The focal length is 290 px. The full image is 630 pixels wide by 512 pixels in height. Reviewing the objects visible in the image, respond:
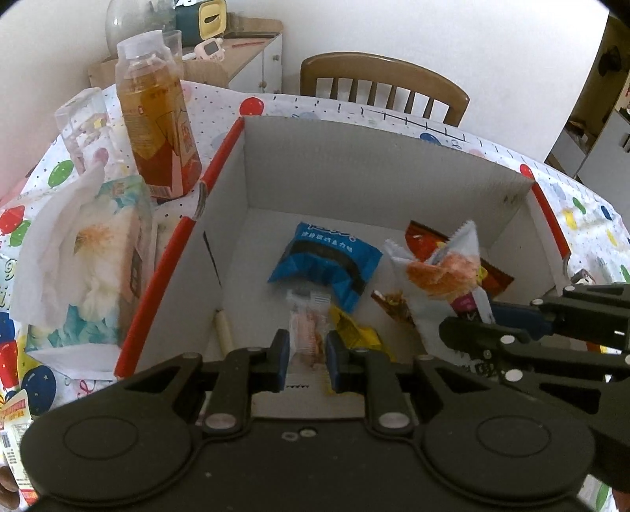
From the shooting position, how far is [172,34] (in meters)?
0.318

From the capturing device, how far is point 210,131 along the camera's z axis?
37.0 centimetres

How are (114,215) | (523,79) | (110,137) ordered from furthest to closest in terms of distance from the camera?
(523,79)
(110,137)
(114,215)

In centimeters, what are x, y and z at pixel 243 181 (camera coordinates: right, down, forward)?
(-5.8, -7.6, 24.7)

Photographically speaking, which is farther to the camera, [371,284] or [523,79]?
[523,79]

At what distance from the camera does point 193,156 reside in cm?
28.5

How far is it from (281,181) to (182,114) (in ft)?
0.401

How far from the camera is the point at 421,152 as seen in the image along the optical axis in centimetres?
21.6

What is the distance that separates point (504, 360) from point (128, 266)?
22.0 centimetres

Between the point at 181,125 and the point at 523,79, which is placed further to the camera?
the point at 523,79

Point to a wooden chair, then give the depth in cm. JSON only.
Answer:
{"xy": [387, 71], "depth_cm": 60.4}

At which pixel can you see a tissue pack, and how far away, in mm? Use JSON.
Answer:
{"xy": [87, 252], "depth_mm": 155}

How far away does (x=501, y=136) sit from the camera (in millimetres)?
977

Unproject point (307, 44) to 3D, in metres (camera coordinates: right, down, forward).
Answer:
(-0.008, -0.793, 0.820)

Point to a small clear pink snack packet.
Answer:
[307,327]

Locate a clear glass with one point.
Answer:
(79,126)

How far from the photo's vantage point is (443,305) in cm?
15.4

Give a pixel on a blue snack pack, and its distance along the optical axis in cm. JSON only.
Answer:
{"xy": [327, 264], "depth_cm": 21.5}

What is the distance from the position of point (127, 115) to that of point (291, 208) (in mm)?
185

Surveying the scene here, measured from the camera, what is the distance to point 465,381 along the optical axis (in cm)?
7.5

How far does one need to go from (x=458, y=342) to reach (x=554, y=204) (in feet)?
1.440

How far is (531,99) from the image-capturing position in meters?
0.791

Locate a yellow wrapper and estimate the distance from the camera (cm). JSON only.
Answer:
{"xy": [354, 331], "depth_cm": 18.6}
